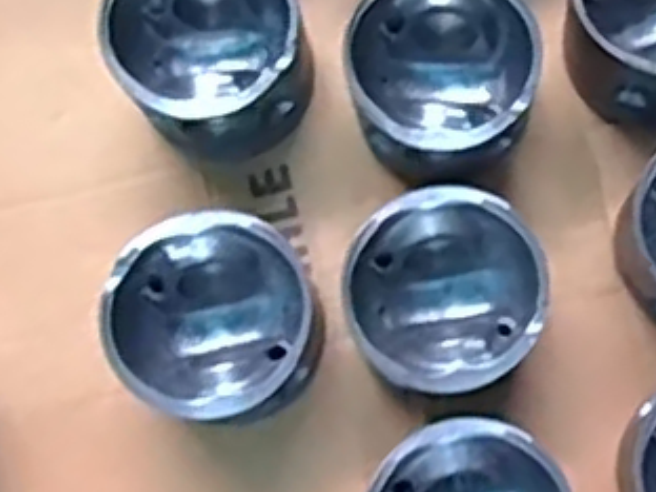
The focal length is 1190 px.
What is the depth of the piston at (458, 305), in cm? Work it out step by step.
Edges: (446, 186), (446, 399)
Actual span ≈ 9.5 cm
Span in the image = 399 - 186 = 213 px
Distance = focal length × actual span / span in the image = 1190 × 9.5 / 213 = 53.1 cm
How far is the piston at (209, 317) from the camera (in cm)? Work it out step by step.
Edges: (97, 318), (320, 318)
Actual span ≈ 9.8 cm
Span in the image = 320 - 97 = 223 px
Distance = focal length × actual span / span in the image = 1190 × 9.8 / 223 = 52.3 cm
